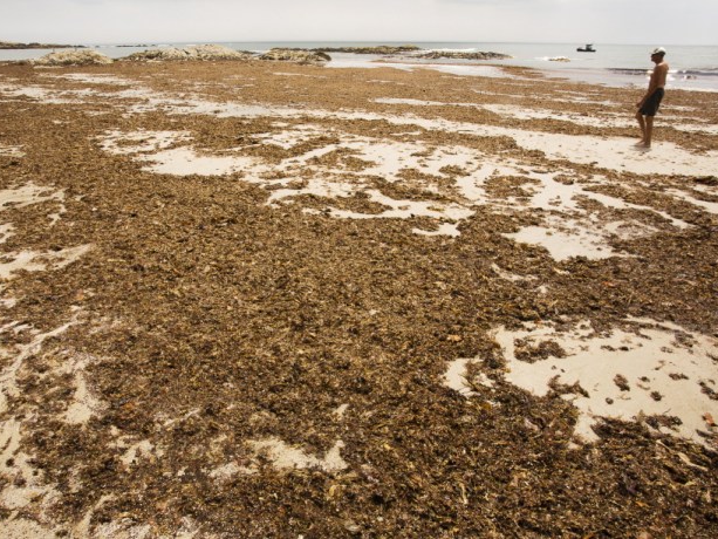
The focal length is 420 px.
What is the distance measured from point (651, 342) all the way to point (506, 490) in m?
2.33

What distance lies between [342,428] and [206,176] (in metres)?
6.31

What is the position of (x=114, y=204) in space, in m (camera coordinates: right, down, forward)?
(-3.83, -1.02, 6.34)

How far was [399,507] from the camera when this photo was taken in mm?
2403

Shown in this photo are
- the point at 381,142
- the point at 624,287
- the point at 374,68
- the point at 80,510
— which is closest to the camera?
the point at 80,510

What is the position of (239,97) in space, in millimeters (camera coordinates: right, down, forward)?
(-5248, -7501, 18062)

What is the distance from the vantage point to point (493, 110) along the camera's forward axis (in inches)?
624

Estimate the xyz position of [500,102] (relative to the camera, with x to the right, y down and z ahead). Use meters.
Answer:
(5.92, -7.04, 18.07)

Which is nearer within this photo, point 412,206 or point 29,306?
point 29,306

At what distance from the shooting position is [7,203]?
631 centimetres

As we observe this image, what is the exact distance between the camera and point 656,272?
5.05 metres

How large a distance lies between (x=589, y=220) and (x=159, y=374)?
6.12m

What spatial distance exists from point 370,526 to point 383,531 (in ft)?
0.24

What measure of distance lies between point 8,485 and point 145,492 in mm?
833

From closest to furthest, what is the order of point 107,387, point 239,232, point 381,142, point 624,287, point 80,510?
1. point 80,510
2. point 107,387
3. point 624,287
4. point 239,232
5. point 381,142

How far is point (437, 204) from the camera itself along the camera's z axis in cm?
682

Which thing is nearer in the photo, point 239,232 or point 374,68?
point 239,232

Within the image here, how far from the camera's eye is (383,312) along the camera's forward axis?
4.10 m

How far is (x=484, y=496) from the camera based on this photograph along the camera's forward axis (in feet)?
8.15

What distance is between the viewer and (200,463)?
2.57 m

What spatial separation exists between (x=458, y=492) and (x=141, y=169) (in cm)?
814

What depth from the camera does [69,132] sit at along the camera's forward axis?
1081 centimetres

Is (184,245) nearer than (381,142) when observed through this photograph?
Yes
